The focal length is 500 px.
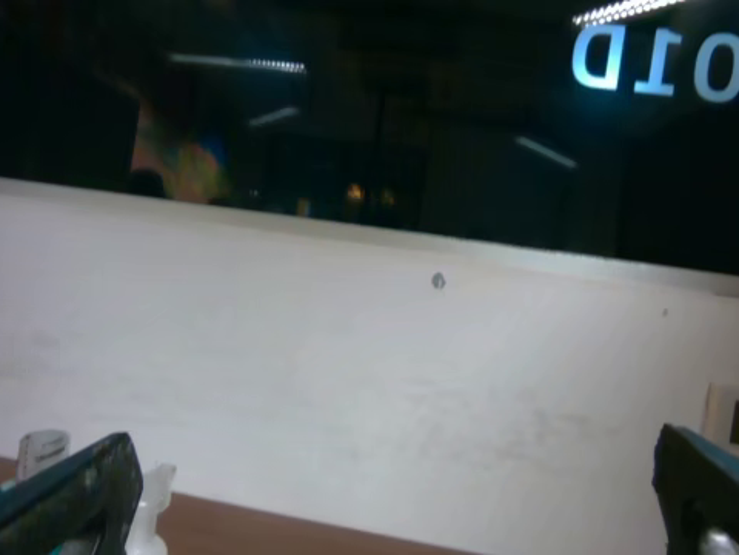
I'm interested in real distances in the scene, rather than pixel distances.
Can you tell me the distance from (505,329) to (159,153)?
1.689ft

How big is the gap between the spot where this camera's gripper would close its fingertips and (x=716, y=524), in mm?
56

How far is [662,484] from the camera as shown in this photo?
0.296ft

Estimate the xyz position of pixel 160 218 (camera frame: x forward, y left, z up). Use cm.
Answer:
(67.6, 28.0, 8.0)

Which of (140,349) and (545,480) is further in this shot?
(140,349)

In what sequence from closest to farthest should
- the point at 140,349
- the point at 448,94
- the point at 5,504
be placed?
1. the point at 5,504
2. the point at 448,94
3. the point at 140,349

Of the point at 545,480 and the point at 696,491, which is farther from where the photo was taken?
the point at 545,480

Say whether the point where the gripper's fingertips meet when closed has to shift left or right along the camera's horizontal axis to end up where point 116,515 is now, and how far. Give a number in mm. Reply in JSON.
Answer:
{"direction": "left", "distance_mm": 46}

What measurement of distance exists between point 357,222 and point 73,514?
583mm

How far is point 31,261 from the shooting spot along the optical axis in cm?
70.0

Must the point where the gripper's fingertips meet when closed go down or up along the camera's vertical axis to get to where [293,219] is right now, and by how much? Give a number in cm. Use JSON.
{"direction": "up", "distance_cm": 11.0}

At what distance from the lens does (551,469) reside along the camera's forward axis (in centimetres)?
60.9

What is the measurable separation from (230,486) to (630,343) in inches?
21.36

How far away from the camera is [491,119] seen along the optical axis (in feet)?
2.069

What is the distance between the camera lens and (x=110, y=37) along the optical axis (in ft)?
2.278

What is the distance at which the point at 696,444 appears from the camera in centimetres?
8.1

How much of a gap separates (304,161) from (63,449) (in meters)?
0.424

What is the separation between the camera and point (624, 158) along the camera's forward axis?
0.611 meters

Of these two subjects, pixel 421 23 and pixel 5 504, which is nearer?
pixel 5 504

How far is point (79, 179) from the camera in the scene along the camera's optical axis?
0.697 m

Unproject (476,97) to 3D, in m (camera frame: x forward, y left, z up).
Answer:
(0.633, -0.137, 0.229)

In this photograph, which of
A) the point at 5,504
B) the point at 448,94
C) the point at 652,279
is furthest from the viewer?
the point at 448,94

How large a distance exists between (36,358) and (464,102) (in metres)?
0.677

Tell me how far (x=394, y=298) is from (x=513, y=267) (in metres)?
0.152

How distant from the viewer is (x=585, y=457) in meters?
0.604

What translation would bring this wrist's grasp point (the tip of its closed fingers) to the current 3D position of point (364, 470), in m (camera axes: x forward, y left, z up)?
(0.546, 0.008, -0.213)

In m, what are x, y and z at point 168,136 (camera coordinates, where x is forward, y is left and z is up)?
(0.682, 0.272, 0.192)
